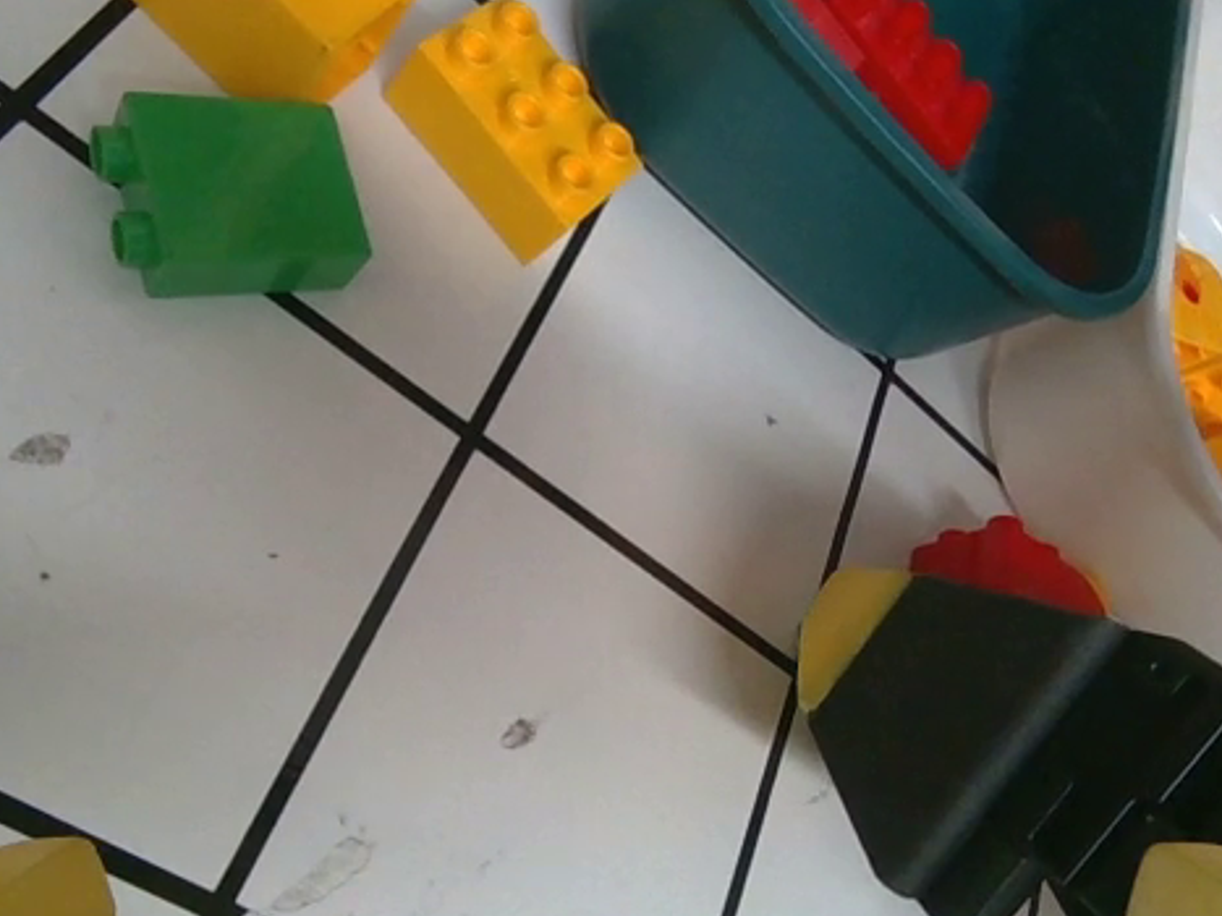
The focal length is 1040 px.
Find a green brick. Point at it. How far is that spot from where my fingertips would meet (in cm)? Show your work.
Where the fingertips would meet: pixel (620, 893), depth ≈ 9.4 cm
Green brick: pixel (231, 197), depth ≈ 18.1 cm
Forward = object depth - fingertip depth = 18.1 - 9.4 = 8.7 cm
Right of the fingertips ≈ -6.7 cm
Down from the fingertips ≈ -9.0 cm
Straight-line distance = sqrt(forward^2 + right^2 + down^2) = sqrt(8.7^2 + (-6.7)^2 + (-9.0)^2) = 14.2 cm
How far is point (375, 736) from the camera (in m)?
0.188
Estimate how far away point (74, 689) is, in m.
0.162
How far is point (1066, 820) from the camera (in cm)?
17.0
